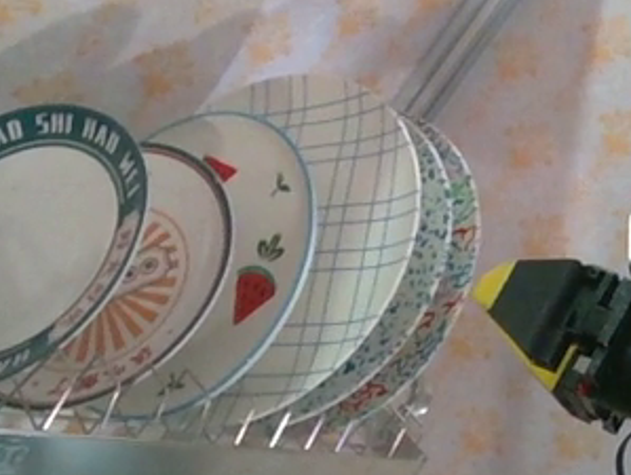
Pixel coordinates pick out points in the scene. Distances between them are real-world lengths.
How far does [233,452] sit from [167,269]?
0.365ft

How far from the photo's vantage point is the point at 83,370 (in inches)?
18.13

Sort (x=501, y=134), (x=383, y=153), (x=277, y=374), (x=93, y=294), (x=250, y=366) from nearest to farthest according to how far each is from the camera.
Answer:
1. (x=93, y=294)
2. (x=250, y=366)
3. (x=277, y=374)
4. (x=383, y=153)
5. (x=501, y=134)

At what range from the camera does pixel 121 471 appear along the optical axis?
40.9 cm

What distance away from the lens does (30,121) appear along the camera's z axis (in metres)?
0.50

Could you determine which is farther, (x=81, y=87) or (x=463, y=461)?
(x=463, y=461)

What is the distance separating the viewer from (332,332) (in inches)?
19.07

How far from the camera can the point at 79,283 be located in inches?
17.06

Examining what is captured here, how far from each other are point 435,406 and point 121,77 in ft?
1.38

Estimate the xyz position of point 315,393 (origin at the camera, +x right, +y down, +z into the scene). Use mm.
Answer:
(1, 93, 494)

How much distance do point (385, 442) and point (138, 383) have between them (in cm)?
20.1

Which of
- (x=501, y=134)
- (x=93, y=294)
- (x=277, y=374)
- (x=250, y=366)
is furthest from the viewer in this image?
(x=501, y=134)

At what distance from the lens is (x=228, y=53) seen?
2.310ft

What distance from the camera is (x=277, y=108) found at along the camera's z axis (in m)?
0.58

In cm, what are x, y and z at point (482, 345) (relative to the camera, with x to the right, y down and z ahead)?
(16.3, 10.5, 79.5)

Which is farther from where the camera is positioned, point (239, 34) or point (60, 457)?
point (239, 34)

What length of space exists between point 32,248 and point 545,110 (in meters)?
0.52

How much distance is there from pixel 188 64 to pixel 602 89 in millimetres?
378

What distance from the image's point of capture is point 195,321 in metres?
0.45

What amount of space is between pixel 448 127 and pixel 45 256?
0.50m

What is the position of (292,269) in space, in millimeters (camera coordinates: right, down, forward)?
(-12, 19, 481)

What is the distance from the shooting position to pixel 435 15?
0.82m

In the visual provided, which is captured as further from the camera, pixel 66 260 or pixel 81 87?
pixel 81 87
